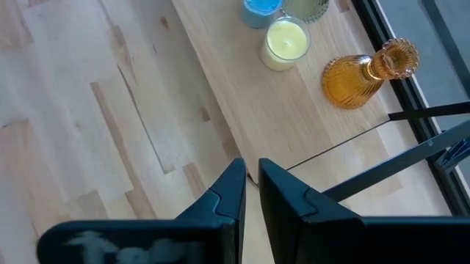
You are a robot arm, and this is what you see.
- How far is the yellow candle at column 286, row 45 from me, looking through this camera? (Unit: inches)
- 10.5 in from the camera.
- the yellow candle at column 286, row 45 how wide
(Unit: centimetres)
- I'd estimate 4.7 cm.
